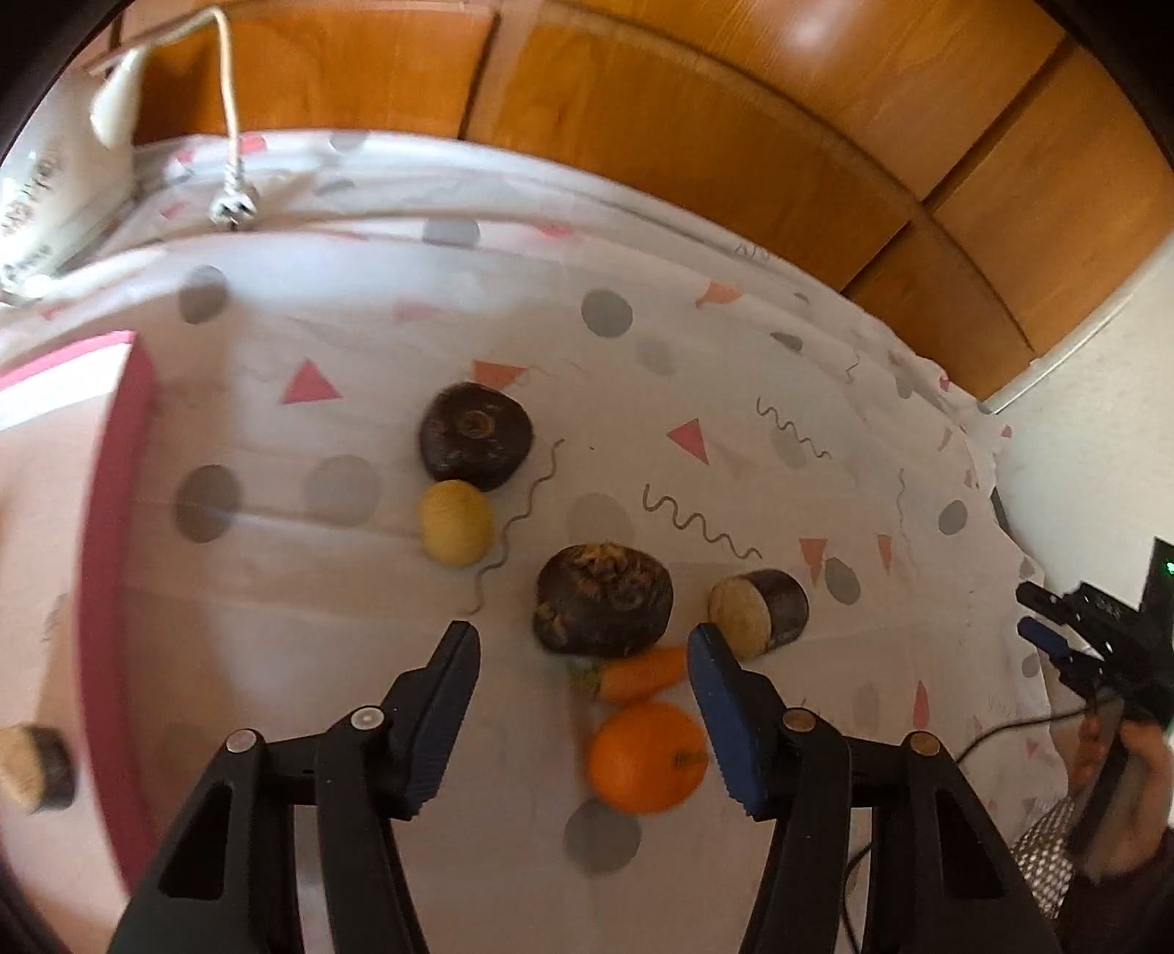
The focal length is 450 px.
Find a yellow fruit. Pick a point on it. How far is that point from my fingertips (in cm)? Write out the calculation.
Where the fingertips would meet: pixel (582, 629), depth ≈ 13.1 cm
Yellow fruit: pixel (457, 522), depth ≈ 14.1 cm
Ahead = object depth - fingertip depth = 14.1 - 13.1 = 1.0 cm
Right of the fingertips ≈ -4.0 cm
Down from the fingertips ≈ -3.1 cm
Straight-line distance = sqrt(ahead^2 + right^2 + down^2) = sqrt(1.0^2 + (-4.0)^2 + (-3.1)^2) = 5.2 cm
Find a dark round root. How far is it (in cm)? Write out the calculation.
Position in the image: (604, 599)
Edge pixels: (535, 594), (671, 609)
Size in pixels = sqrt((671 - 535)^2 + (609 - 594)^2) = 137 px
Actual size ≈ 4.5 cm
Distance from the camera = focal length * actual size / size in pixels = 450 * 4.5 / 137 = 14.8 cm
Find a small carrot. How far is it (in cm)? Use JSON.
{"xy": [637, 674], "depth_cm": 14.4}
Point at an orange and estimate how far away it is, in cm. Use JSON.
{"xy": [646, 756], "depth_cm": 11.9}
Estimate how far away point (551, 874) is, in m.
0.116
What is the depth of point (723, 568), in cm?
19.9
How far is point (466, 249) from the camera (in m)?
0.200
